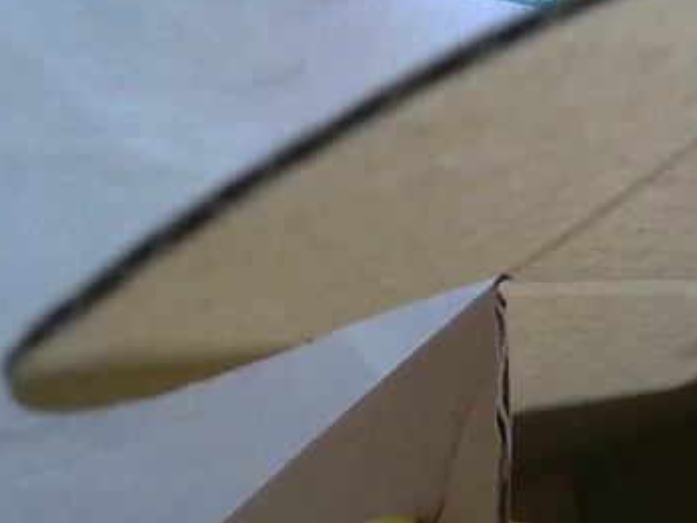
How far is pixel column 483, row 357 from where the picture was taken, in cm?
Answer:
8 centimeters, roughly.
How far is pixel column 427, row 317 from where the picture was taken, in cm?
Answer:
33 centimeters, roughly.
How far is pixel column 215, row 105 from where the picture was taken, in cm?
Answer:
39 centimeters, roughly.
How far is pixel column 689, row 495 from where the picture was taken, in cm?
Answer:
22 centimeters, roughly.
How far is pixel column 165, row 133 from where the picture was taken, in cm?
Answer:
37 centimeters, roughly.
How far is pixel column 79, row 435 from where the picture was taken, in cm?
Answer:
25 centimeters, roughly.
